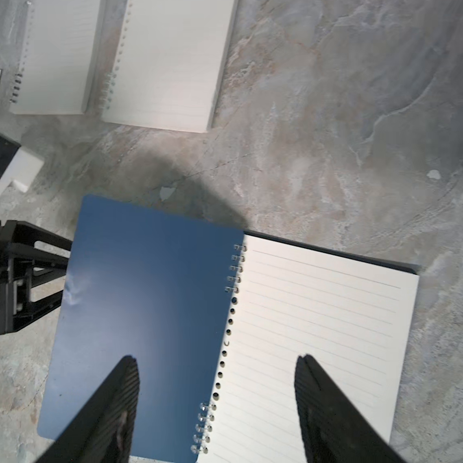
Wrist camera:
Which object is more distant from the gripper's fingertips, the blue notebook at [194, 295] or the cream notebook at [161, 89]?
the cream notebook

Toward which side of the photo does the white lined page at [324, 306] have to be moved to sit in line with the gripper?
left

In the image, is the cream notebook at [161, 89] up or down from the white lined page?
up

